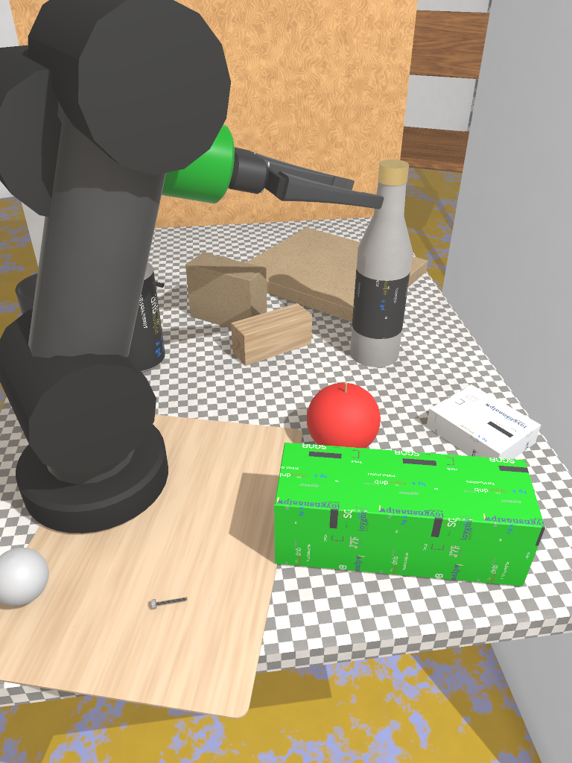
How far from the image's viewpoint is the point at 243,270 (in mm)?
767

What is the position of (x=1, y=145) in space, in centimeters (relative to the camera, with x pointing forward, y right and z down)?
(39.3, -18.3, -15.1)

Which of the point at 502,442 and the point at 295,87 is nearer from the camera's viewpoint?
the point at 502,442

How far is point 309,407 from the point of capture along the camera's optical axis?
598 mm

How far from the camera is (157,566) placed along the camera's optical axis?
50.2 centimetres

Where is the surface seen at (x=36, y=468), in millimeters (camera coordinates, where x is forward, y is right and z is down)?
(544, -221, 77)

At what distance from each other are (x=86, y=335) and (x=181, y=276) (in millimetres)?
485

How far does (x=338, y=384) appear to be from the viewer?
59.7cm

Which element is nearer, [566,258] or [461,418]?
[461,418]

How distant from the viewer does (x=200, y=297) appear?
0.801 metres

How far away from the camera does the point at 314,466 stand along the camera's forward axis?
0.495 meters

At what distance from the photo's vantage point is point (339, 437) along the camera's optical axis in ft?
1.880

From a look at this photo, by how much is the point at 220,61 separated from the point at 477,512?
0.359 m

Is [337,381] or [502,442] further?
[337,381]

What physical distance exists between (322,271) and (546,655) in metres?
0.680

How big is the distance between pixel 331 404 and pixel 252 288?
242mm

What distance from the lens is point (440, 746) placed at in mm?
1005

